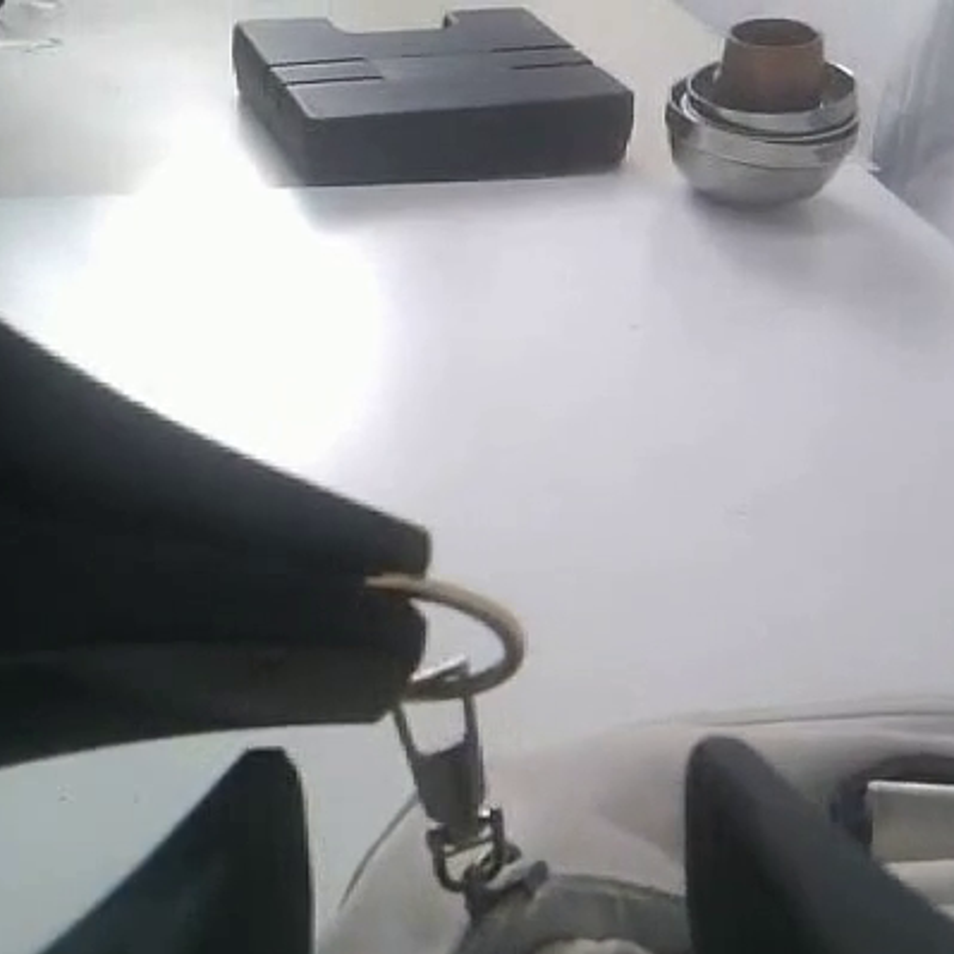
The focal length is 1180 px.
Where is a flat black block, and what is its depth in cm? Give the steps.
Location: (433, 92)
Edges: (249, 105), (624, 87)
Apparent size = sqrt((624 - 249)^2 + (105 - 87)^2) = 375 px
Physical size: about 29.3 cm
Distance = focal length * physical size / apparent size = 1180 * 29.3 / 375 = 92.2 cm
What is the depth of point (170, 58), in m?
1.036
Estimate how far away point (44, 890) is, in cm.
40.6
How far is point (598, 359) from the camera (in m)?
0.706
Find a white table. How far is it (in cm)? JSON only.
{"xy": [718, 407], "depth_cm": 67.5}
